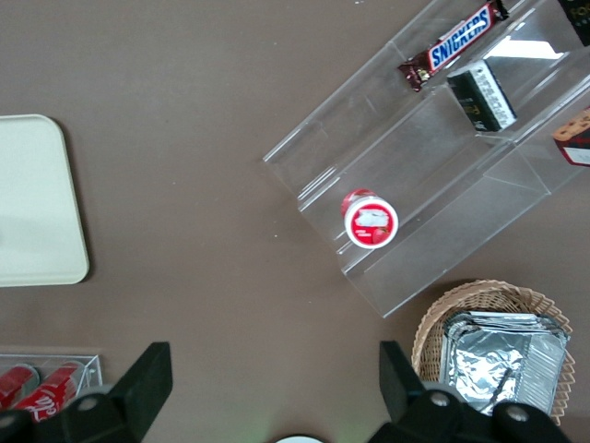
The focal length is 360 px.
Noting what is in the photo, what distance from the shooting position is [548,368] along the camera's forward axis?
508 millimetres

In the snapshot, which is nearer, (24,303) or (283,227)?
(283,227)

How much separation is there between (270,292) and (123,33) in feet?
1.433

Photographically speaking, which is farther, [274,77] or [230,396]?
[230,396]

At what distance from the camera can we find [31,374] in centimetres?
60.3

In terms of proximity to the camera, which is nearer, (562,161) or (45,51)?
(562,161)

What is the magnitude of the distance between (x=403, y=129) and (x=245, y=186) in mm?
241

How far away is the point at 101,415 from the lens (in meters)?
0.091

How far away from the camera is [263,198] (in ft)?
1.783

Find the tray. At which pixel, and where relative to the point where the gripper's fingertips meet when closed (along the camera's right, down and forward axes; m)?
[36,204], offset (-0.404, -0.081, 0.399)

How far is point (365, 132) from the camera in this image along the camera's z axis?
0.514 meters

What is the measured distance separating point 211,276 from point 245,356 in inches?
6.11

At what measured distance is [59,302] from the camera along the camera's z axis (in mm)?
595

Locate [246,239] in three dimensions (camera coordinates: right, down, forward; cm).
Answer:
(-8.3, 2.7, 56.0)

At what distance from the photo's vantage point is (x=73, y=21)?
19.43 inches

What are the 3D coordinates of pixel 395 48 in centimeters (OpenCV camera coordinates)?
(13.3, -24.0, 48.7)

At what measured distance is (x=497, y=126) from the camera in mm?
374

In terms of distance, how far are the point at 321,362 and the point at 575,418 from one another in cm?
45.7
